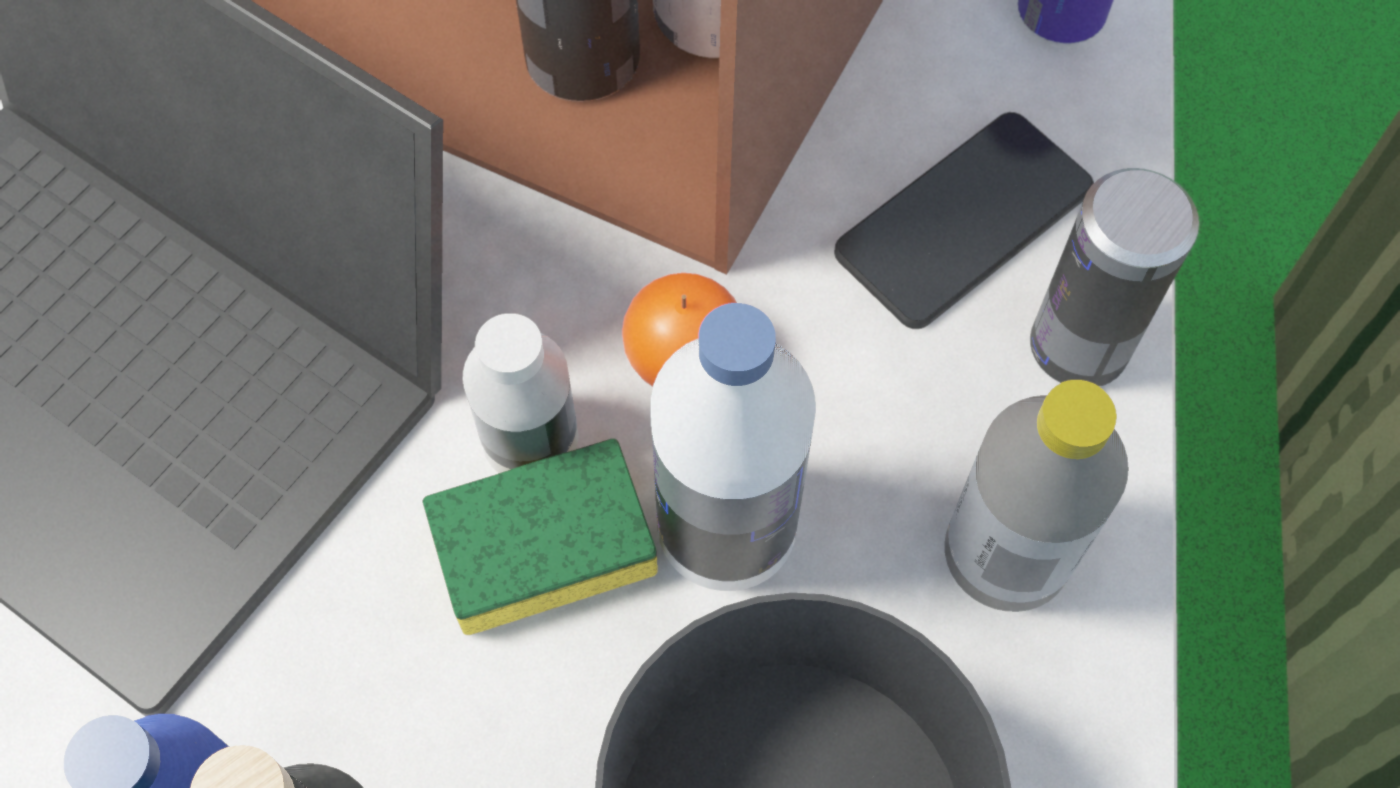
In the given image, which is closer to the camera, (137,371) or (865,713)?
(865,713)

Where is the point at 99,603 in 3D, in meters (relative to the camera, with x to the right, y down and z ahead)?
(-0.290, 0.101, 0.765)

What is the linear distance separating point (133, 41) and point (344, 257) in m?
0.142

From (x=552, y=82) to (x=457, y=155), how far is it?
6.7cm

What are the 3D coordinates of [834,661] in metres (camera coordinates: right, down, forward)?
(0.063, 0.126, 0.747)

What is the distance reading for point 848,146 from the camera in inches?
35.26

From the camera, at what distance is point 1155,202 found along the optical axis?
0.722 metres

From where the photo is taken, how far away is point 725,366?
608 mm

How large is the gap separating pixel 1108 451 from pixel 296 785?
351 mm

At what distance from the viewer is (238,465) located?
0.795 metres

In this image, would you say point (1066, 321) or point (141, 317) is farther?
point (141, 317)

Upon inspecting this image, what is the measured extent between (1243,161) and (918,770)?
1268 millimetres

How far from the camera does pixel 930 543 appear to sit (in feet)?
2.599

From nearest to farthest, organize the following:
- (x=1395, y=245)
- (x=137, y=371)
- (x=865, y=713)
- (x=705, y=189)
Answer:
(x=865, y=713)
(x=137, y=371)
(x=705, y=189)
(x=1395, y=245)

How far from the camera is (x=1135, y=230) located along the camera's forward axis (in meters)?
0.715

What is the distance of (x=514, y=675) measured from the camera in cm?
76.2

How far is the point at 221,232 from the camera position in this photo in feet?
2.732
